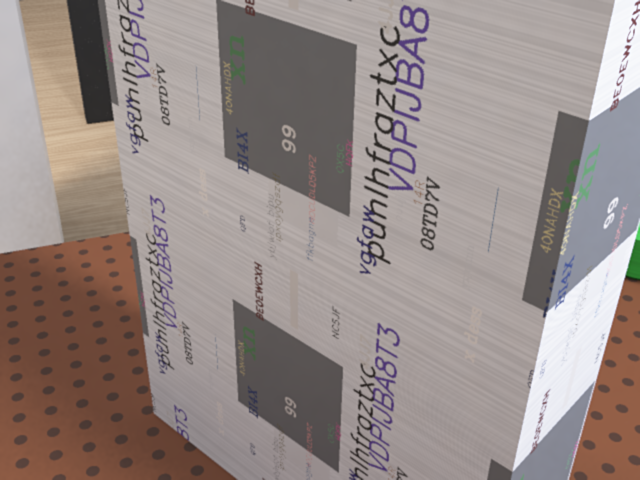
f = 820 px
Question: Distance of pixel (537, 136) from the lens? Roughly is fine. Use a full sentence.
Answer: From the look of it, pixel (537, 136) is 19 centimeters from the camera.

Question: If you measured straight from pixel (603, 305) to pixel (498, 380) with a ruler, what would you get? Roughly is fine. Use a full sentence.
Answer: The real-world distance between pixel (603, 305) and pixel (498, 380) is approximately 4 centimeters.

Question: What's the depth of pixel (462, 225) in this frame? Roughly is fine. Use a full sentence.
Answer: Pixel (462, 225) has a depth from the camera of 22 centimeters.

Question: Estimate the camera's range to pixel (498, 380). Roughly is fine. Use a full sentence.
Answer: The camera's distance to pixel (498, 380) comes out to 23 centimeters.

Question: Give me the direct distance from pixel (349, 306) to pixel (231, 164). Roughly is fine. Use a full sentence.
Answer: A straight line from pixel (349, 306) to pixel (231, 164) would be 6 centimeters long.

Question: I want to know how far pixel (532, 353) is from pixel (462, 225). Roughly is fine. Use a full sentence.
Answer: Measured in 3D, the distance from pixel (532, 353) to pixel (462, 225) is 4 centimeters.

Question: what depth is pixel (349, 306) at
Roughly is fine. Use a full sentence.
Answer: Measured from the camera, pixel (349, 306) is 27 centimeters away.

